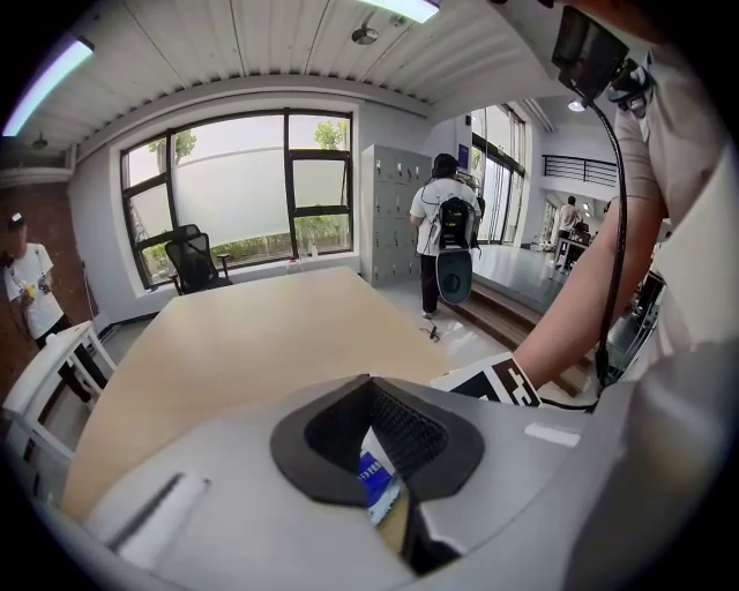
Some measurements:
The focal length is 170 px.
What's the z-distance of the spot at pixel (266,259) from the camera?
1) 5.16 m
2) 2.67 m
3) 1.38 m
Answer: 2)
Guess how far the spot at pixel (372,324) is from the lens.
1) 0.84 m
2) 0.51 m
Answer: 2)
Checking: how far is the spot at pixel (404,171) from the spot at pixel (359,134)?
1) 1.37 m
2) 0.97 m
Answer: 2)
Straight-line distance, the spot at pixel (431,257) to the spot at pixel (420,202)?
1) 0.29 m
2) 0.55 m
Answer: 2)
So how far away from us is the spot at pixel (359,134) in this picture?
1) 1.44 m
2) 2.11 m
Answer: 2)
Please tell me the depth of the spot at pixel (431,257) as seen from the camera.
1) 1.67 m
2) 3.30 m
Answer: 1)
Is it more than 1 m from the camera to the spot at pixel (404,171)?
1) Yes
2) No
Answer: 1)
